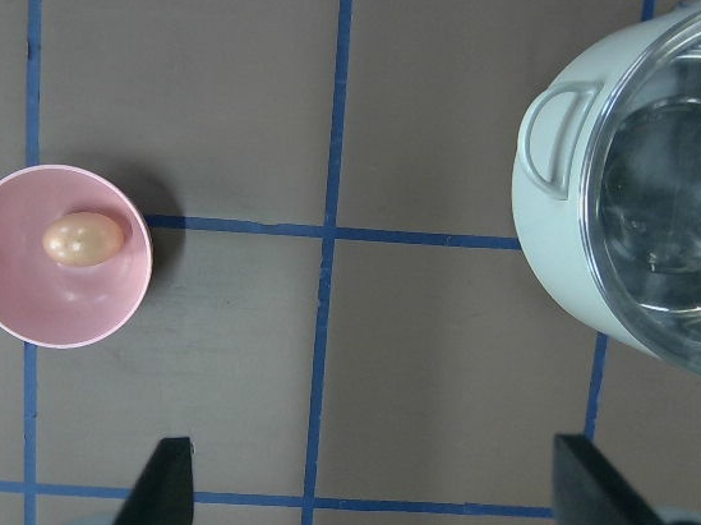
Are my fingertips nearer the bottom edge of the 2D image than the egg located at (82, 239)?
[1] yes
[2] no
[1]

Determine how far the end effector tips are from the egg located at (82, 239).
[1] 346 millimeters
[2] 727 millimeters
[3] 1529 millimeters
[1]

